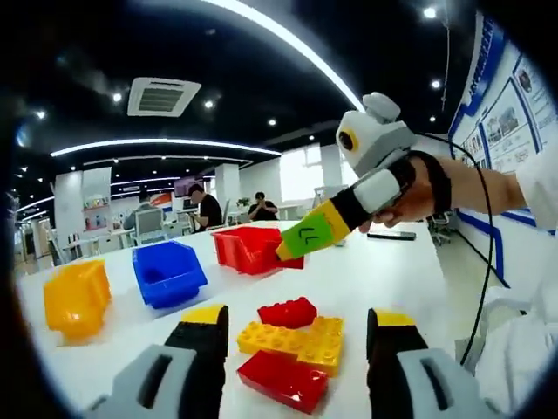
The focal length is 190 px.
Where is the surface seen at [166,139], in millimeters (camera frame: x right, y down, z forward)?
(-2588, -1769, 2875)

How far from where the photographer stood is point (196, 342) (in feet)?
0.201

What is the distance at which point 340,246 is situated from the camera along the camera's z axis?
0.508 metres

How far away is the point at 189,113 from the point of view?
253.8 cm

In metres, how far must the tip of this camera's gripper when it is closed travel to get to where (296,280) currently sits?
0.197

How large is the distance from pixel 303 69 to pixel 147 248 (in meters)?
2.857

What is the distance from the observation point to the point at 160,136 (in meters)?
2.874

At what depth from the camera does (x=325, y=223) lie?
11.3cm

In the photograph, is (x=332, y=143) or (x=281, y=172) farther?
(x=281, y=172)

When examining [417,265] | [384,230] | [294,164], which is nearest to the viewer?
[417,265]

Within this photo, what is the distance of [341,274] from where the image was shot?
1.055ft

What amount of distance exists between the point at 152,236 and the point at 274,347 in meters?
2.613

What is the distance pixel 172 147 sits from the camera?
3658mm

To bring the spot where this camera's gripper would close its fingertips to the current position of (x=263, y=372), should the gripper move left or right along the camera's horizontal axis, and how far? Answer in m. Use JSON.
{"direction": "left", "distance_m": 0.018}

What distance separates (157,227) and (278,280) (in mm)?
2514

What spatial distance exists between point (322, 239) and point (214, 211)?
8.003ft

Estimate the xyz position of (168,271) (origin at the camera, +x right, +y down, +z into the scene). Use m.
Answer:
(-0.263, 0.099, 0.322)

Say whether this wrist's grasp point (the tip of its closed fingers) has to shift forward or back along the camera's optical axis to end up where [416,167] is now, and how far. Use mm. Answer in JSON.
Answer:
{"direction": "forward", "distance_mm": 21}

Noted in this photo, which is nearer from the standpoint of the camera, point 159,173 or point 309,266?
point 309,266

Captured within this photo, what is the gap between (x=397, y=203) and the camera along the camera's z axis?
7.22 inches

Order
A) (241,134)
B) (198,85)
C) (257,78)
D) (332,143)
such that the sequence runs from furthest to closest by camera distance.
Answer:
(332,143) → (241,134) → (257,78) → (198,85)

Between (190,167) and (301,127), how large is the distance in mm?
3944

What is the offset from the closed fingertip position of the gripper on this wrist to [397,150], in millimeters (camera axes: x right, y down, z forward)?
(94, -115, 8)

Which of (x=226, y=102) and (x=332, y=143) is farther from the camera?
(x=332, y=143)

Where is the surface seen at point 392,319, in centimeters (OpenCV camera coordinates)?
(5.7, 5.3, 8.2)

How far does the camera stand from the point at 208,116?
2.851 metres

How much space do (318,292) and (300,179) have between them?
17.369 ft
